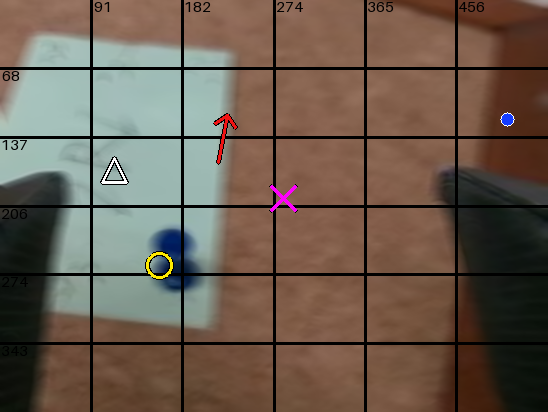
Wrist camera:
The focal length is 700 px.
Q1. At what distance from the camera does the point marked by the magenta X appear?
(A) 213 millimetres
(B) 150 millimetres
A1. B

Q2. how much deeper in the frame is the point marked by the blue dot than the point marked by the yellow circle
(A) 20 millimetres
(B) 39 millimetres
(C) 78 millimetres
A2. B

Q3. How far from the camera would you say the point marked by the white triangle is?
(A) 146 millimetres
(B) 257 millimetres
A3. A

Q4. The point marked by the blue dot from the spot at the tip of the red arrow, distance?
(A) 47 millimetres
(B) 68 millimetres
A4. B

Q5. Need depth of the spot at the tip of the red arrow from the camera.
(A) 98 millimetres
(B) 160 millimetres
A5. B

